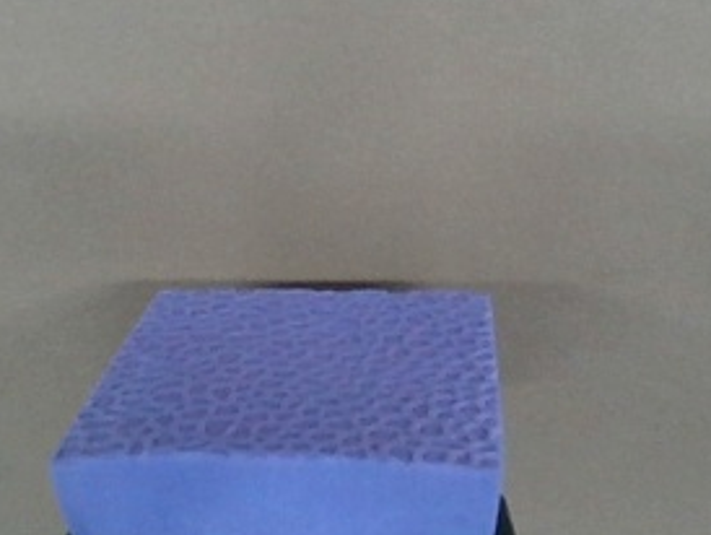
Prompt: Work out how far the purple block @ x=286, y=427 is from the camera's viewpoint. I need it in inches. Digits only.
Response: 5.3

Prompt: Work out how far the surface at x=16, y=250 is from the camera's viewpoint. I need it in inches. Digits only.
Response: 8.2

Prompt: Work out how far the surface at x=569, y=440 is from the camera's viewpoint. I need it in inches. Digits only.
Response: 8.6

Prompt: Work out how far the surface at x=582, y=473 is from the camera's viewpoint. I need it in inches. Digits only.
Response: 8.7

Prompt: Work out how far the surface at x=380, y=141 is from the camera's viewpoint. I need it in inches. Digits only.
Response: 7.9

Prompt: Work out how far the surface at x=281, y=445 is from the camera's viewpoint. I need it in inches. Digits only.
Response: 5.0

